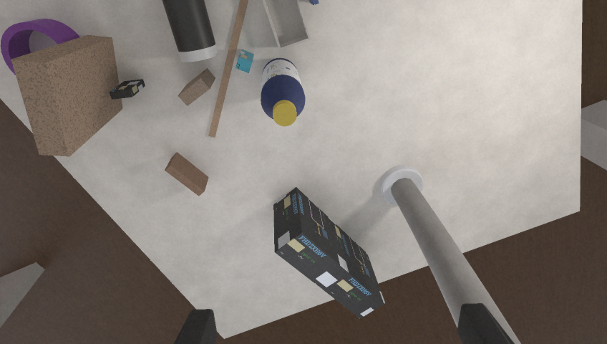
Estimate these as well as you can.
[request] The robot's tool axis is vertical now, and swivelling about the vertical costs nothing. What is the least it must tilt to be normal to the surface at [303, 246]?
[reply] About 0°.
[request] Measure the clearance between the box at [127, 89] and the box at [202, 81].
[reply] About 6.8 cm.
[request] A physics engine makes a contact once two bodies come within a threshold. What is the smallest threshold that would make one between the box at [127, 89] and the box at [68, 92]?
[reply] About 0.8 cm.
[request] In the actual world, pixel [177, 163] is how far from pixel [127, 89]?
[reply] About 15.4 cm.
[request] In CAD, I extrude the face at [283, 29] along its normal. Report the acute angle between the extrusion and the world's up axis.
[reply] About 0°.
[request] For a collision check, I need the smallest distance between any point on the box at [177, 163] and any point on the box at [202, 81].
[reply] About 12.1 cm.
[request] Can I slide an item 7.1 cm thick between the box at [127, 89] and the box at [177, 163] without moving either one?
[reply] Yes.
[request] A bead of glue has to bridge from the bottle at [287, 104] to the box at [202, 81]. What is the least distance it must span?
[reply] About 7.9 cm.
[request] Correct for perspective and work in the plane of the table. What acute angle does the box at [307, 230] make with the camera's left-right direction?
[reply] About 50°.
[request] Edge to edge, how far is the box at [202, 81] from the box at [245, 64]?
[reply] About 5.0 cm.
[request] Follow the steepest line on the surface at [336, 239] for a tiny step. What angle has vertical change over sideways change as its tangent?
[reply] About 90°.
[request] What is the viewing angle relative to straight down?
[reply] About 30°.
